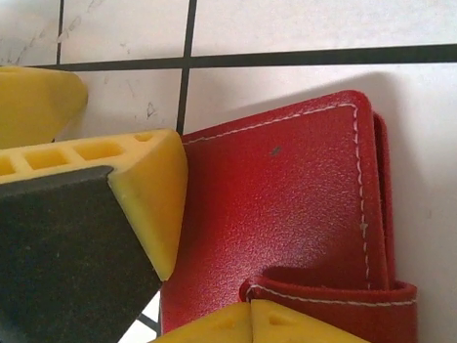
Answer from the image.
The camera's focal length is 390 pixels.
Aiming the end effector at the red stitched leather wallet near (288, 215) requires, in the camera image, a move up.
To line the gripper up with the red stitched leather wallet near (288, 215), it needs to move 0.9 cm right.
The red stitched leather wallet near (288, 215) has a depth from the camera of 9.7 cm.
